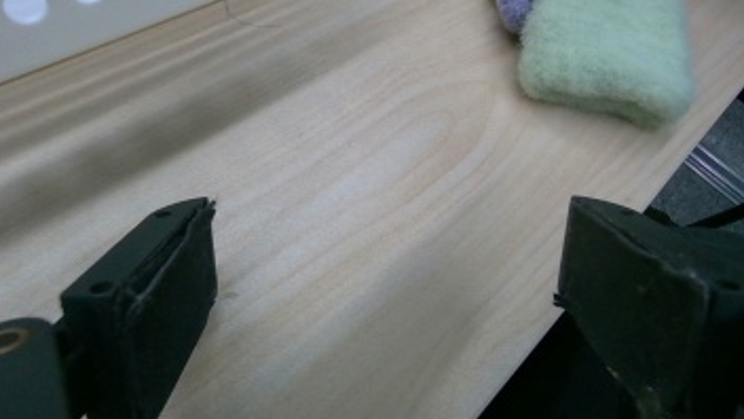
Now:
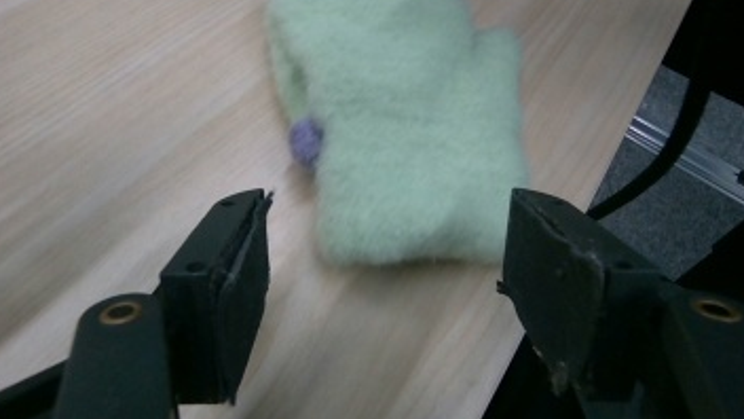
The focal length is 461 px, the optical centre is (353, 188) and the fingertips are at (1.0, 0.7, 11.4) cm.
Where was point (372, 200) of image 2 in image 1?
[575, 43]
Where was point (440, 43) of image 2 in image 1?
out of view
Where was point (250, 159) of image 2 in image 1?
[460, 17]
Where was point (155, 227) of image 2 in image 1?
[392, 45]
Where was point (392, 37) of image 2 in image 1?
out of view
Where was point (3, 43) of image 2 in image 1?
out of view
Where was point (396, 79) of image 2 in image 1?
out of view
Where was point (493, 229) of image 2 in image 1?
[667, 84]
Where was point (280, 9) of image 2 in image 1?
out of view
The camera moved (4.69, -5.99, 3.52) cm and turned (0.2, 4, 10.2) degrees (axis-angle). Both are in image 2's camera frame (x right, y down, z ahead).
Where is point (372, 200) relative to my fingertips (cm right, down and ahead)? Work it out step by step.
In image 1: (575, 43)
Lens distortion: small
Corrected for the turn = (575, 43) rotated by (-0.2, -4, -10.2) degrees = (509, 16)
Shift in y = 16 - 200 = -184 px
Pixels from centre = 16 - 188 = -172 px
Depth = (focal length * move down - pixels from centre * move ahead) / shift = (461 * (-5.99) - (-172) * 3.52) / (-184) = (-2761.39 - (-605.44)) / (-184) = -2155.95 / (-184) = 11.7 cm
Right of the camera = (x - centre x) * depth / focal length = (372 - 353) * 11.7 / 461 = 0.5 cm
Down from the camera = (y - centre y) * depth / focal length = (200 - 188) * 11.7 / 461 = 0.3 cm
From the fingertips = (right, down, depth) - fingertips = (0.5, 0.3, 11.7) - (1.0, 0.7, 11.4) = (-0.5, -0.4, 0.3) cm
Would the fingertips close on that exact spot? yes
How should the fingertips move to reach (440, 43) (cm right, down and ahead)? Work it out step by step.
In image 1: out of view, so can't triangulate
Depth by eye: about 14.1 cm
Right of the camera = (x - centre x) * depth / focal length = (440 - 353) * 14.1 / 461 = 2.7 cm
Down from the camera = (y - centre y) * depth / focal length = (43 - 188) * 14.1 / 461 = -4.4 cm
From the fingertips = (right, down, depth) - fingertips = (2.7, -4.4, 14.1) - (1.0, 0.7, 11.4) = (1.7, -5.1, 2.7) cm
Would the fingertips close on that exact spot? no
